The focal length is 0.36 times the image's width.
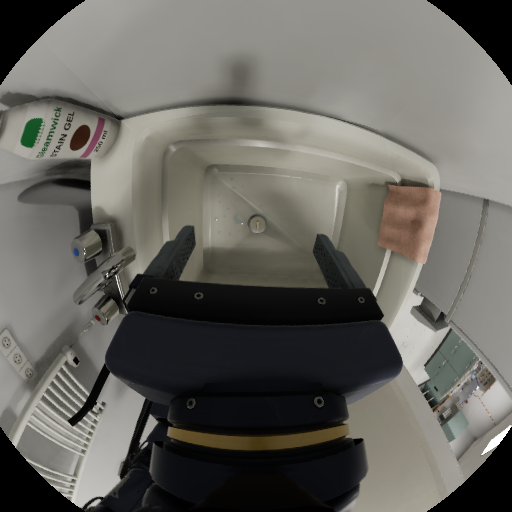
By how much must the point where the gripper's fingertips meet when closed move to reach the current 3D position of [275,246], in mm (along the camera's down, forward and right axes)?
(-15, 425, 62)

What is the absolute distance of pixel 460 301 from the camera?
278mm

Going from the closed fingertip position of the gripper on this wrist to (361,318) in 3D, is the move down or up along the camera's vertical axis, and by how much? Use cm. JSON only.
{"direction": "down", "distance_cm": 4.1}

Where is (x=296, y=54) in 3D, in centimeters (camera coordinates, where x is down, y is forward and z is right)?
(-15.1, 7.7, 3.0)

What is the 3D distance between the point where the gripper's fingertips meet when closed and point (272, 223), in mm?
410

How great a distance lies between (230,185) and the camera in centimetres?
51.5

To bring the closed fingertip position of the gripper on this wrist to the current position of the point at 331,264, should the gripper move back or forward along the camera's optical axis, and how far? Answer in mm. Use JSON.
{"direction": "back", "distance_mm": 37}

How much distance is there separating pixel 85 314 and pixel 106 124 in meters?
1.04

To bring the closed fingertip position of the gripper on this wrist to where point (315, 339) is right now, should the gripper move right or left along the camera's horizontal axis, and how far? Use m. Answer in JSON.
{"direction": "right", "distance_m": 0.020}

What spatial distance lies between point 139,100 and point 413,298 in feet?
7.25

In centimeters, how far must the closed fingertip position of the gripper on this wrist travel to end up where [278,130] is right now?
15.9

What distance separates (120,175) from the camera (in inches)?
7.70

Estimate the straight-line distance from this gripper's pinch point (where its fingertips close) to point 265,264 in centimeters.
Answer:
45.1

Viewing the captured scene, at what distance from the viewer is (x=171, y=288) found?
0.236 feet

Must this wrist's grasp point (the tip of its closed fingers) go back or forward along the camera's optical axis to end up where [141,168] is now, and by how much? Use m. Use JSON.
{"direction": "forward", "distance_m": 0.046}

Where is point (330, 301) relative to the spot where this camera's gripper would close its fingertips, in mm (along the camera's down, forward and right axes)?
(35, -90, 32)

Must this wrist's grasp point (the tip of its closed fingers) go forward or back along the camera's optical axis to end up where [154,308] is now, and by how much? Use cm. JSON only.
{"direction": "back", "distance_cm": 10.1}

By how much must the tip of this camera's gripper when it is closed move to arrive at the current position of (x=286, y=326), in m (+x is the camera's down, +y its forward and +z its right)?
(0.041, -0.101, 0.011)

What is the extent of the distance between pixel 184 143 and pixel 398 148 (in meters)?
0.34

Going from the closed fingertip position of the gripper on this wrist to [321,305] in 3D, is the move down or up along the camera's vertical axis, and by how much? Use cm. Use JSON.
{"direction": "down", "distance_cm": 3.6}
